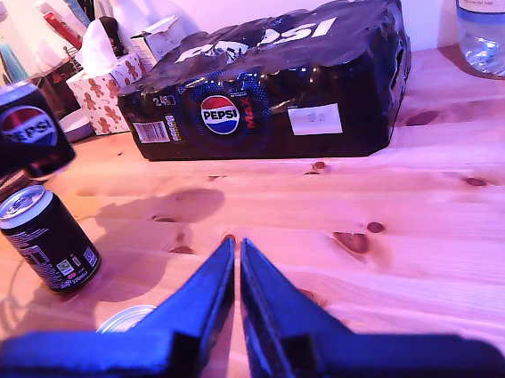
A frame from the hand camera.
Question: If you measured from the camera, would the held can at <28, 129> or the tissue box be closer?
a. the held can
b. the tissue box
Answer: a. the held can

Question: Please estimate the real-world length of the standing can at <47, 237>, taking its longest visible dimension.
a. 12.8 centimeters
b. 27.3 centimeters
c. 6.0 centimeters
Answer: a. 12.8 centimeters

Question: Range to the standing can at <47, 237>?
a. 42.4 centimeters
b. 78.1 centimeters
Answer: a. 42.4 centimeters

Question: What's the as-the-crow-flies distance from the tissue box at <102, 76> to the standing can at <47, 237>?
a. 25.0 centimeters
b. 15.7 centimeters
c. 39.8 centimeters
d. 9.8 centimeters
Answer: c. 39.8 centimeters

